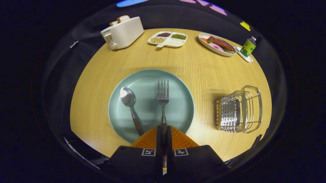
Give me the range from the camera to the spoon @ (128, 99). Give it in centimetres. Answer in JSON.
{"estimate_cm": 19.1}
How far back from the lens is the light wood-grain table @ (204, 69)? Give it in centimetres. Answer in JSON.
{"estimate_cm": 22.6}
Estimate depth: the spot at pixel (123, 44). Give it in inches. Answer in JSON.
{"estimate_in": 10.5}
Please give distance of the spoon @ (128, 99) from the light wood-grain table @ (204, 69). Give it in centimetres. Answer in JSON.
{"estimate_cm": 23.5}
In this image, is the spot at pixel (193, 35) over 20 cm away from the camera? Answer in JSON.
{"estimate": true}
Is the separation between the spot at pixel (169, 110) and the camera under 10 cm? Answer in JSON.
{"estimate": false}
